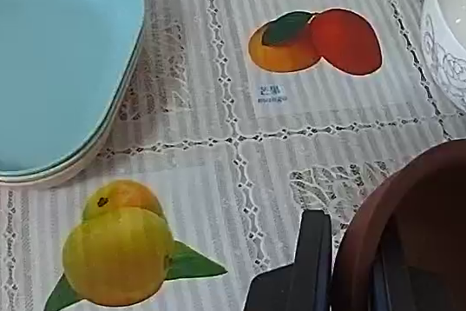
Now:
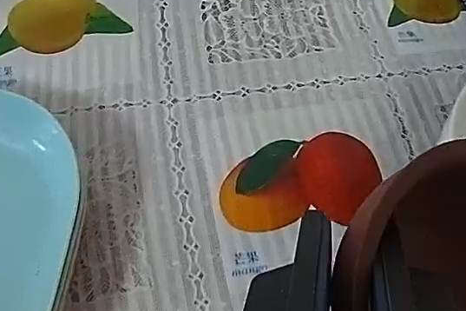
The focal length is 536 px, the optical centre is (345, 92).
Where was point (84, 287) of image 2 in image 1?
[132, 109]
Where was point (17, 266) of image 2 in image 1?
[78, 86]
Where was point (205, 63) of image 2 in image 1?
out of view
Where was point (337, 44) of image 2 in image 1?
out of view
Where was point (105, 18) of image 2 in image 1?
out of view
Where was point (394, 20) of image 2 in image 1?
out of view
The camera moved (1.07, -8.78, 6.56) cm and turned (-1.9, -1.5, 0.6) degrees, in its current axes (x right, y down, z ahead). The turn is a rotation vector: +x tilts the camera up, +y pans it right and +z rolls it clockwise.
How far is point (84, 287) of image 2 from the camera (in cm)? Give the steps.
Same point in image 1: (132, 109)
Lens distortion: too large to triangulate
Depth: about 21.1 cm
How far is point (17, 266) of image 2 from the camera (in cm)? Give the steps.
Same point in image 1: (78, 86)
Lens distortion: too large to triangulate
Depth: about 19.7 cm
